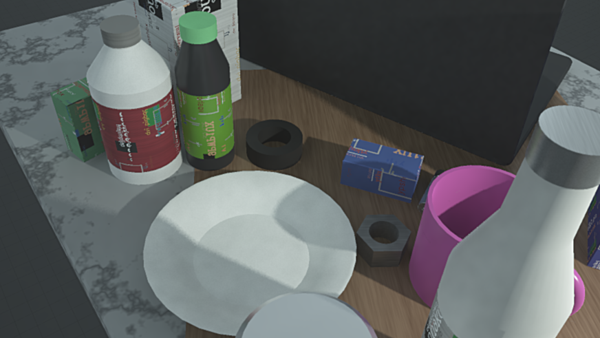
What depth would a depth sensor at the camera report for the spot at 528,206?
8.8 inches from the camera.
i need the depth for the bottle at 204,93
I'd estimate 18.3 inches.
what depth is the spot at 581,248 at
The spot at 581,248 sits about 18.5 inches away.
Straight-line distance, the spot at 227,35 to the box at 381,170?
Somewhere around 8.0 inches.
